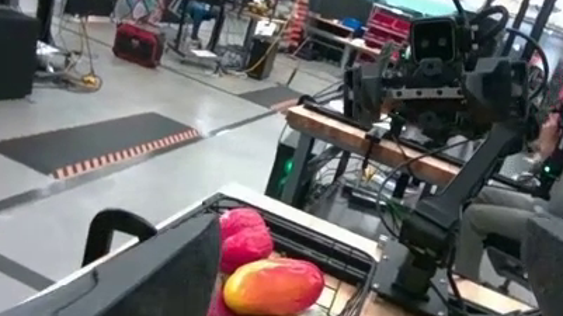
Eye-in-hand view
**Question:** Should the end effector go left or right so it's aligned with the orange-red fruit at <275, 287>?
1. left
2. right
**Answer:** 1

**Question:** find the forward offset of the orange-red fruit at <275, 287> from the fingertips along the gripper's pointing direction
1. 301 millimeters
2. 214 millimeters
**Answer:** 1

